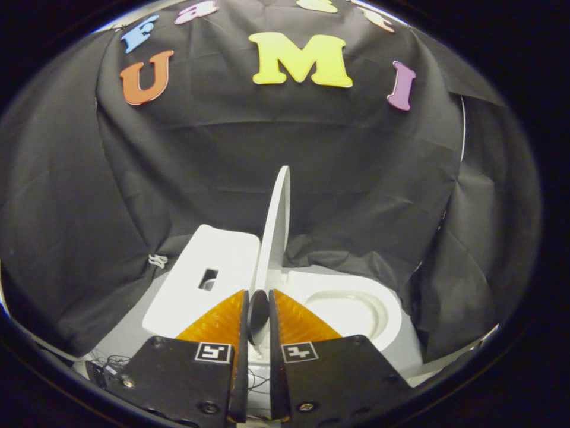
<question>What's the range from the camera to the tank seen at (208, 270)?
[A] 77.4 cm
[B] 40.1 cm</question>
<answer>B</answer>
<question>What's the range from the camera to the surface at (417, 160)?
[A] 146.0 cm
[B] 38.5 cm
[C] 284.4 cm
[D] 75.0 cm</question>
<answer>D</answer>
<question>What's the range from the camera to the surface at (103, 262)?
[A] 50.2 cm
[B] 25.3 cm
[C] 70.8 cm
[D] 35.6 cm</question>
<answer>C</answer>
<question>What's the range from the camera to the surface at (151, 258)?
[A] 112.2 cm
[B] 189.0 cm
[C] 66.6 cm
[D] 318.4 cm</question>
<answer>A</answer>
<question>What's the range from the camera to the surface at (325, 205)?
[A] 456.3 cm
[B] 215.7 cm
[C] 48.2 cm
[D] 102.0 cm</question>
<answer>D</answer>
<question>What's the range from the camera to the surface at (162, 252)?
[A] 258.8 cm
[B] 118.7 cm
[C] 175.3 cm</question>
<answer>B</answer>
